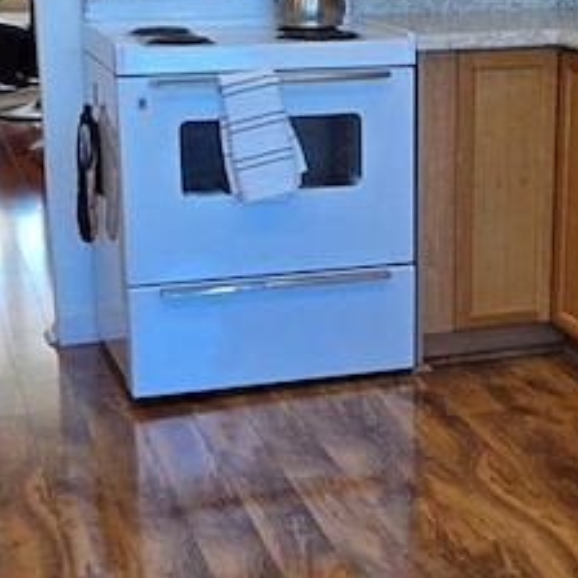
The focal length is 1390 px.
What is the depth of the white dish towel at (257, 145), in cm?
337.7
